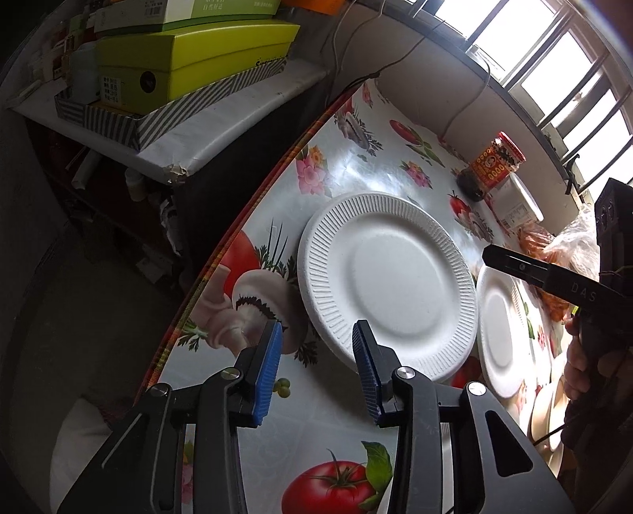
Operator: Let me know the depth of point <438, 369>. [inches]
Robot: 6.1
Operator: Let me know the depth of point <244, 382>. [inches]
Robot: 2.9
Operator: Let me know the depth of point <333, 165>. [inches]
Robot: 9.2
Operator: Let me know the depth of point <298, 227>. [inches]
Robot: 7.3
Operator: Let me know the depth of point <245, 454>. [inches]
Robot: 4.1
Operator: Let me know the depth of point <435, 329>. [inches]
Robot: 7.3
